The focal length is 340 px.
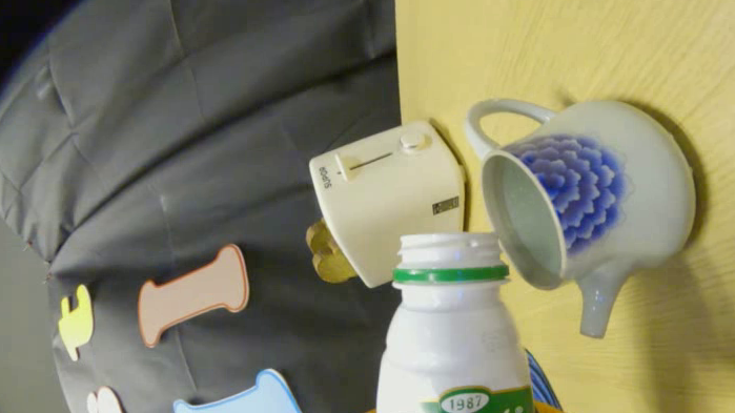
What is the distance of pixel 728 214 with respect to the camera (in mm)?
66

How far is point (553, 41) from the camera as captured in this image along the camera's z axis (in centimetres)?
13.5

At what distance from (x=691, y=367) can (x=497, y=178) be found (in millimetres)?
148

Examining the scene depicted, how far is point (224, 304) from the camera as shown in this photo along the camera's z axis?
603 millimetres

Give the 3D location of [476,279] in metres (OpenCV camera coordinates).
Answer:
(0.032, 0.024, 0.094)

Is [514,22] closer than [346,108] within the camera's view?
Yes

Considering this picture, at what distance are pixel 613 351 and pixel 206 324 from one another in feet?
2.205

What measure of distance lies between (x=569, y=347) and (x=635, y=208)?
22.8 centimetres

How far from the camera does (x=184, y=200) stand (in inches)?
29.22

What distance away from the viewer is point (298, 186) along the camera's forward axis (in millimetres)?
658

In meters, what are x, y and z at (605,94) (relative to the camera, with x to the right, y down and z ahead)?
(0.099, -0.064, 0.116)

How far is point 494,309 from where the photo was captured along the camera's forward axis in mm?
95

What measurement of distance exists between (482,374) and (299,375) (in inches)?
20.27

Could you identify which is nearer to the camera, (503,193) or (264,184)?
(503,193)

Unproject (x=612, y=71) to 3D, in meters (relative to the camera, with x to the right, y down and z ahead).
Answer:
(0.096, -0.072, 0.105)

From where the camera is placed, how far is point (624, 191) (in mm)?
80

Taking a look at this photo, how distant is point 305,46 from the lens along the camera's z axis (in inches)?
24.81

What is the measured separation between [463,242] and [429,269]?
14 millimetres

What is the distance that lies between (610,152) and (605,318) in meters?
0.067

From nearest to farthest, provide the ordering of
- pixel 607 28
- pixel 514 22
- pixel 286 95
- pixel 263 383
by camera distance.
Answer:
pixel 607 28
pixel 514 22
pixel 263 383
pixel 286 95

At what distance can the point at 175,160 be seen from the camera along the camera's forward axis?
0.709m

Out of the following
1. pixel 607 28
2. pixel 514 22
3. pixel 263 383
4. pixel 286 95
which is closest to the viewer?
pixel 607 28

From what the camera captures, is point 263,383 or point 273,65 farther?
point 273,65
